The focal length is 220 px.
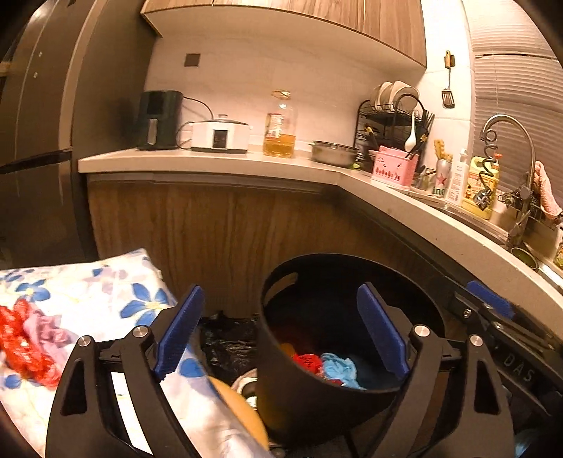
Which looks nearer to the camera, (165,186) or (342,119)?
(165,186)

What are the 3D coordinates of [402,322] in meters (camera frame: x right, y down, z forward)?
(0.052, 0.039, 0.076)

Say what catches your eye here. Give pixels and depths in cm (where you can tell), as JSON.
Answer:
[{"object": "red crinkled wrapper", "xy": [25, 345]}, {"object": "black bag", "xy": [229, 342], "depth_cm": 71.4}, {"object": "floral cloth", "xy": [106, 292], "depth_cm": 24.7}]

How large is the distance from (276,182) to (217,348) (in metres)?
0.62

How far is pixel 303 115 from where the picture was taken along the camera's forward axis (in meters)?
1.13

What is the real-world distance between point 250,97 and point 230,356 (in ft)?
4.06

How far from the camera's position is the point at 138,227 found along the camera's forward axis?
67.7 cm

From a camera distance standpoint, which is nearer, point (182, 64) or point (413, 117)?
point (413, 117)

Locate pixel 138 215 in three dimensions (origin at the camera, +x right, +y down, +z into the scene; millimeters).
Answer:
(-510, -53, 660)

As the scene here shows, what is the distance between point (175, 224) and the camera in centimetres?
70.0

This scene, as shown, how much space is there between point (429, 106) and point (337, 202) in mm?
821

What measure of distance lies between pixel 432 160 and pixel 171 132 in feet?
4.22

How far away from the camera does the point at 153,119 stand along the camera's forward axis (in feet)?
2.49

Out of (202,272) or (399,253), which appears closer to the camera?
(399,253)

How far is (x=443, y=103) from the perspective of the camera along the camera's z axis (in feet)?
2.35

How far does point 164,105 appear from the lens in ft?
2.60

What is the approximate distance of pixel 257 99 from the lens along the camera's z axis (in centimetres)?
105.0

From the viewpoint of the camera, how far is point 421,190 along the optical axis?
874 millimetres
